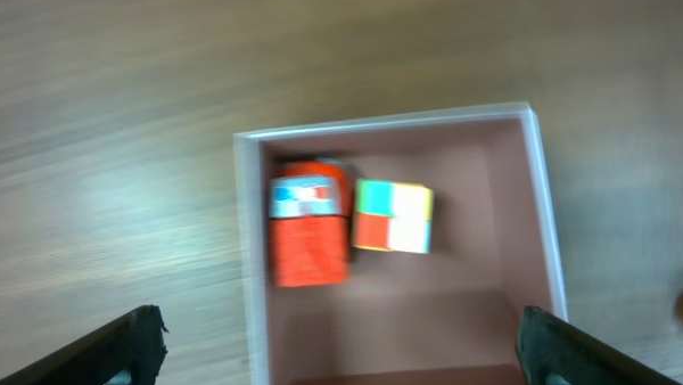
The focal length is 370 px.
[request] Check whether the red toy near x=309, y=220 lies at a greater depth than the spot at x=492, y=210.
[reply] No
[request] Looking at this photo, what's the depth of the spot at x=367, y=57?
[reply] 34.2cm
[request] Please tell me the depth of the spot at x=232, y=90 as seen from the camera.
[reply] 34.4cm
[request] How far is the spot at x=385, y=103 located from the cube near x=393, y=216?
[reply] 11.8cm
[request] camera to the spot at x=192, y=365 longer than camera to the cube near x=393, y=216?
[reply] Yes
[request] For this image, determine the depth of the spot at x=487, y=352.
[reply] 30.3cm
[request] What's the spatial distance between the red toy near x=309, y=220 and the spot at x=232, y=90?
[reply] 16.6cm
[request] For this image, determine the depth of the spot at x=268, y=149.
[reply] 27.4cm
